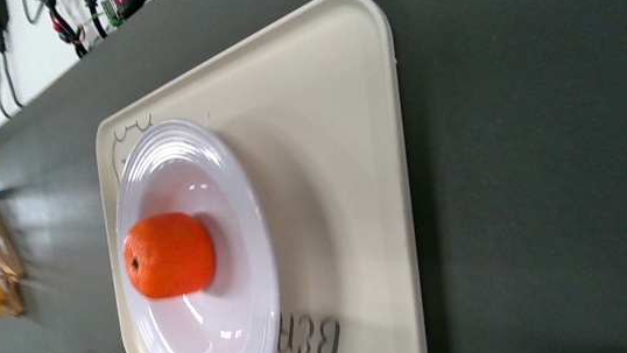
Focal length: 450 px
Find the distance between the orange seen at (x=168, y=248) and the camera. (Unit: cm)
The camera is 32.6 centimeters from the orange seen at (x=168, y=248).
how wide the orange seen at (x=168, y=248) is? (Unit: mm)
That'd be about 67 millimeters.
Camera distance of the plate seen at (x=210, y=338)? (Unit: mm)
I'd say 370 millimeters.
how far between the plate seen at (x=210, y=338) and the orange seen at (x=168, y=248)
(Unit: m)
Approximately 0.092 meters.
